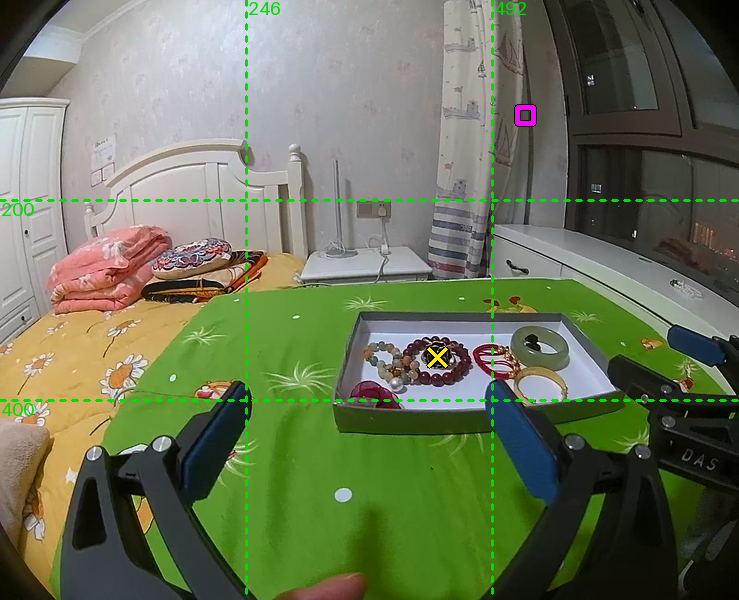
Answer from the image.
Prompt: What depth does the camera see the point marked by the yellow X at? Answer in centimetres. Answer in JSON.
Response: {"result_cm": 29.0}

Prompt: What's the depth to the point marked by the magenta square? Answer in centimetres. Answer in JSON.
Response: {"result_cm": 78.8}

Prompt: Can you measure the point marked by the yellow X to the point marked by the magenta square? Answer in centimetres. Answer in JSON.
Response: {"result_cm": 106.1}

